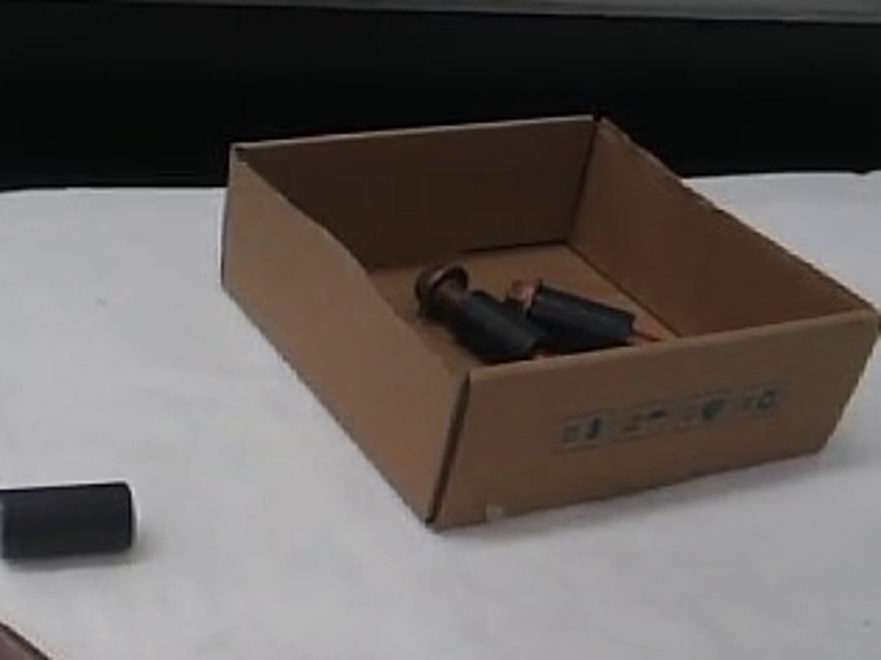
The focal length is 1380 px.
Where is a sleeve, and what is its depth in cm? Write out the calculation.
Pixel: (62, 518)
Edges: (63, 484), (67, 557)
Size in pixels = sqrt((67 - 63)^2 + (557 - 484)^2) = 73 px
Real size: about 1.8 cm
Distance from the camera = focal length * real size / size in pixels = 1380 * 1.8 / 73 = 34.0 cm
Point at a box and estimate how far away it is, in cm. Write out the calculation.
Pixel: (669, 415)
Edges: (266, 341), (860, 297)
Size in pixels = sqrt((860 - 266)^2 + (341 - 297)^2) = 596 px
Real size: about 18.1 cm
Distance from the camera = focal length * real size / size in pixels = 1380 * 18.1 / 596 = 41.9 cm
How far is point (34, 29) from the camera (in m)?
0.528
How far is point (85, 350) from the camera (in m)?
0.427
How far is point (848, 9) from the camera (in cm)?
65.6
